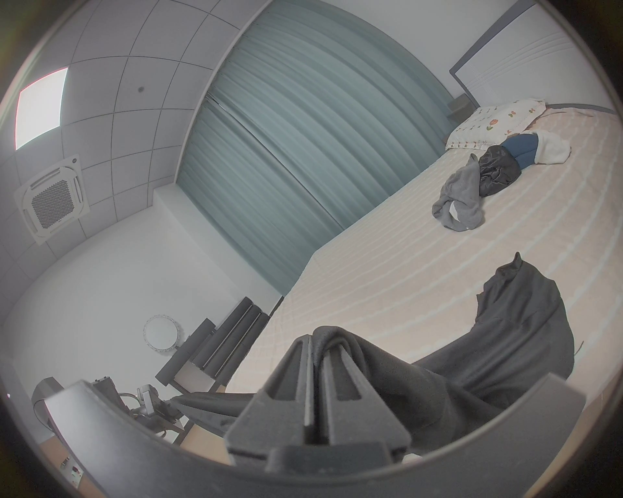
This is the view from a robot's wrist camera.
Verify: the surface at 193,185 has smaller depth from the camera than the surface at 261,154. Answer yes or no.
no
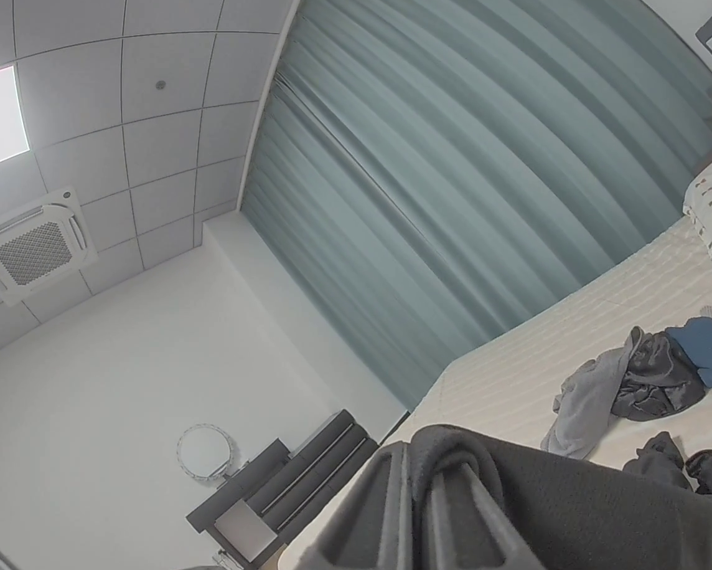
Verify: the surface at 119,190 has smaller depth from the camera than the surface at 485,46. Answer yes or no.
no
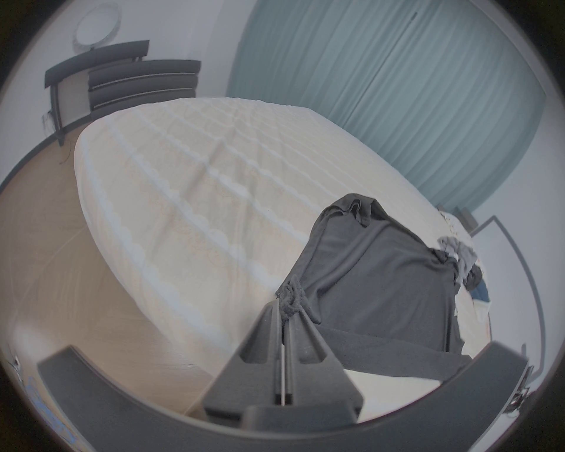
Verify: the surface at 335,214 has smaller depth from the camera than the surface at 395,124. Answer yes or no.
yes
